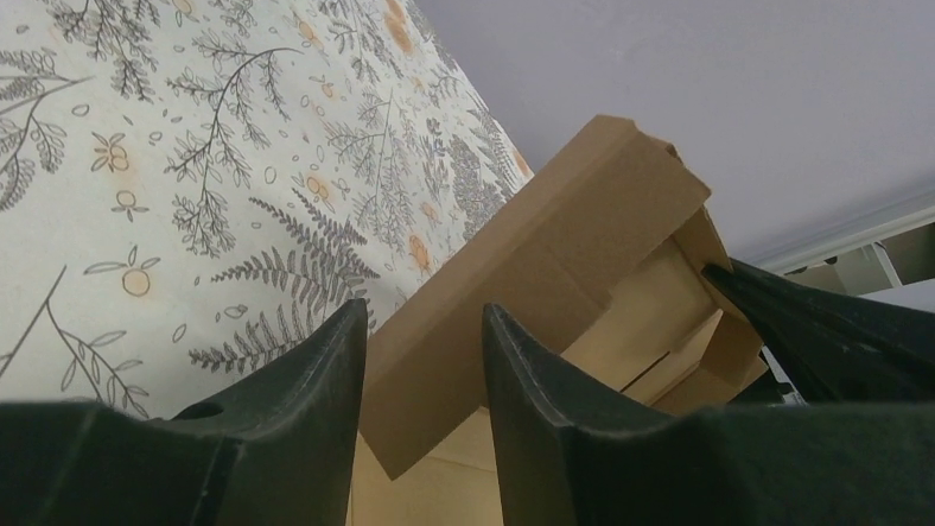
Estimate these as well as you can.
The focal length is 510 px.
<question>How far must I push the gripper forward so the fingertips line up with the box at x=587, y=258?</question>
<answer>That'd be 0.015 metres.</answer>
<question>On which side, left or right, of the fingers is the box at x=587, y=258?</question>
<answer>Right, I think.</answer>
